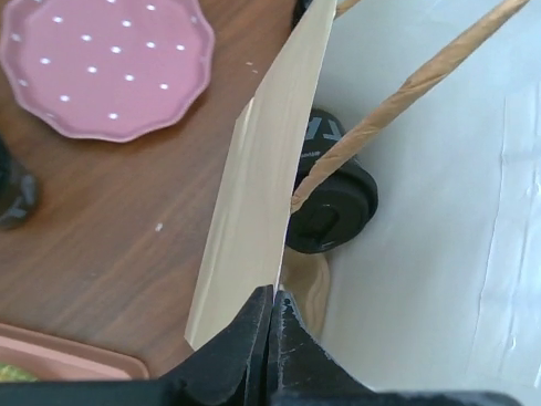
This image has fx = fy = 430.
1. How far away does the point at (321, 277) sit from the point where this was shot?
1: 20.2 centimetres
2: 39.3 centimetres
2
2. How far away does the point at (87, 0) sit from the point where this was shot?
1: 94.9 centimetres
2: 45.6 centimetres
2
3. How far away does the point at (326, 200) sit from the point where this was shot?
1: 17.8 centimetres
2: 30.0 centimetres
2
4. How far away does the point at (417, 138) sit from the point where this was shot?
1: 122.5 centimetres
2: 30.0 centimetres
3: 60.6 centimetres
2
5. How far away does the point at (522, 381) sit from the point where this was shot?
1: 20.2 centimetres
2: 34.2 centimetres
1
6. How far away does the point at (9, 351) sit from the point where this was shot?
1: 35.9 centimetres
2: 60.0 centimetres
1
